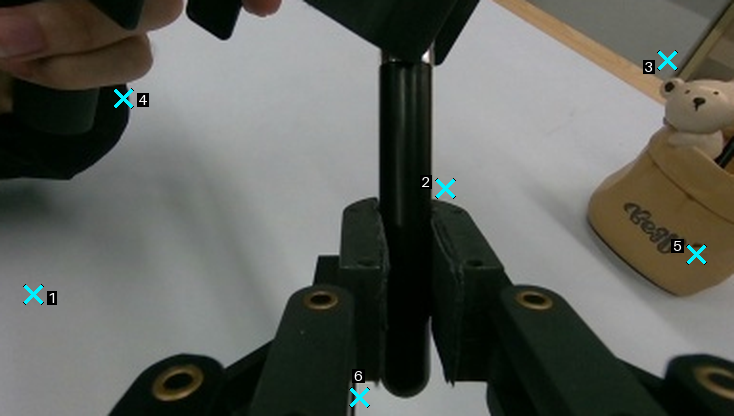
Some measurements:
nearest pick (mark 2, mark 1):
mark 1
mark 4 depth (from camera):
19.9cm
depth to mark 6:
17.7cm
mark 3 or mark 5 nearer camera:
mark 5
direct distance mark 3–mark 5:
136.1cm
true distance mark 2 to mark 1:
22.6cm
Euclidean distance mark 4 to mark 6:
17.7cm
